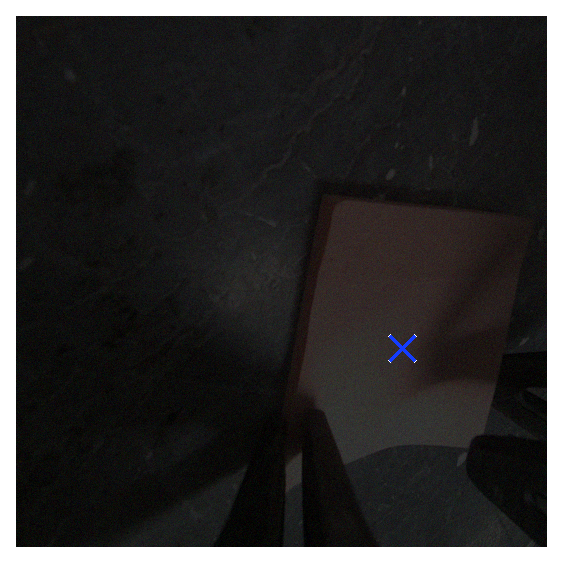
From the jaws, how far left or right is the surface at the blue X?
right 1.2 in
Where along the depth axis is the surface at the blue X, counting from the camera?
4.1 in
